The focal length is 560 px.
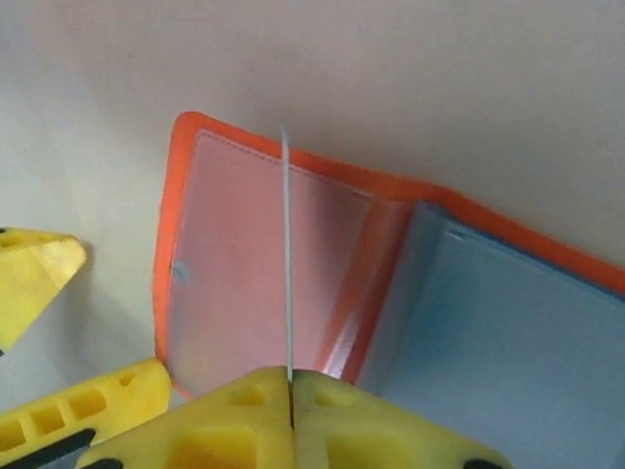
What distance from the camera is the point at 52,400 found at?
0.546ft

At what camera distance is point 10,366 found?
358mm

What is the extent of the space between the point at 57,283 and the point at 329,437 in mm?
222

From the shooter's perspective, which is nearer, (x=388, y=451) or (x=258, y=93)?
(x=388, y=451)

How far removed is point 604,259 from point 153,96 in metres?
0.168

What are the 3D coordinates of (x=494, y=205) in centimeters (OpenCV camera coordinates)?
(4.4, -0.7, 13.5)

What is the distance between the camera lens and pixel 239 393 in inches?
3.25

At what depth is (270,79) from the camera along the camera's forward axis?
174 mm

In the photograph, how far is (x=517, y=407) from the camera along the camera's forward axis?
0.438ft

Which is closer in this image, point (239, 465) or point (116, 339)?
point (239, 465)

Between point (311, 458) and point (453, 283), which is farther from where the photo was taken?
point (453, 283)

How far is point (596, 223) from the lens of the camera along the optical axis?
4.78 inches

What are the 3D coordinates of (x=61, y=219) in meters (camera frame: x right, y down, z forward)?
(-0.131, -0.008, 0.282)

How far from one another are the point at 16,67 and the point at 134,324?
162mm

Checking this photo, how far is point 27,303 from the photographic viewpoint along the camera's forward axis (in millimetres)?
253

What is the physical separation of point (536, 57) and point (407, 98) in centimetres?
3.4

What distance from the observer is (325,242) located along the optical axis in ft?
0.521
